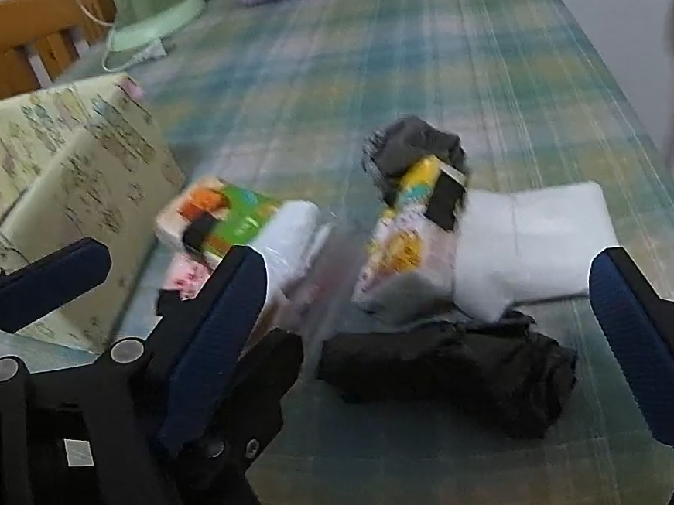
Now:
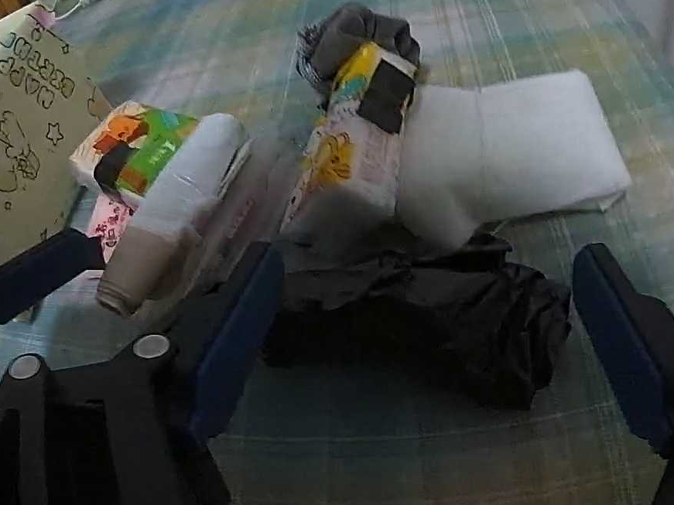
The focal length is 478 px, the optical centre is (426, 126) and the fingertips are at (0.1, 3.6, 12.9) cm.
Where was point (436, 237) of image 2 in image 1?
[478, 312]
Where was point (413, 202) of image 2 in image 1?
[462, 285]
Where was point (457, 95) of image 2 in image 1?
[496, 199]
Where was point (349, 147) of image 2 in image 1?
[419, 242]
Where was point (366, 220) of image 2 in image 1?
[427, 297]
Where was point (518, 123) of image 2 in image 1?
[544, 225]
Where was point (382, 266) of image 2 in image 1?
[443, 331]
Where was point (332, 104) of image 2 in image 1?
[400, 204]
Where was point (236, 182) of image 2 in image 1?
[317, 259]
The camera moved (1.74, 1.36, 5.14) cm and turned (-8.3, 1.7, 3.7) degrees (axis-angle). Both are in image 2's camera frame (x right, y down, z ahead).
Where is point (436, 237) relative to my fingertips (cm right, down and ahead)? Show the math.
In image 1: (478, 312)
Lens distortion: too large to triangulate
Depth by eye ≈ 16.2 cm
Right of the camera = (x - centre x) * depth / focal length = (436 - 426) * 16.2 / 478 = 0.3 cm
Down from the camera = (y - centre y) * depth / focal length = (237 - 126) * 16.2 / 478 = 3.8 cm
Offset = (right, down, depth) - fingertips = (0.3, 3.8, 16.2) - (0.1, 3.6, 12.9) = (0.2, 0.2, 3.3) cm
If I closed now, would that point be between the fingertips? no
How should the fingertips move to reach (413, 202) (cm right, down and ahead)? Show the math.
In image 1: (462, 285)
Lens distortion: small
Corrected for the turn = (462, 285) rotated by (8.3, -1.7, -3.7) degrees = (454, 209)
Shift in x = 454 - 413 = 41 px
Pixels from centre = 454 - 426 = 28 px
Depth = (focal length * move right - pixels from centre * move ahead) / shift = (478 * 1.74 - 28 * 5.14) / 41 = (831.72 - 143.92) / 41 = 687.8 / 41 = 16.8 cm
Right of the camera = (x - centre x) * depth / focal length = (413 - 426) * 16.8 / 478 = -0.5 cm
Down from the camera = (y - centre y) * depth / focal length = (202 - 126) * 16.8 / 478 = 2.7 cm
Offset = (right, down, depth) - fingertips = (-0.5, 2.7, 16.8) - (0.1, 3.6, 12.9) = (-0.6, -0.9, 3.9) cm
If I closed now, would that point be between the fingertips? no
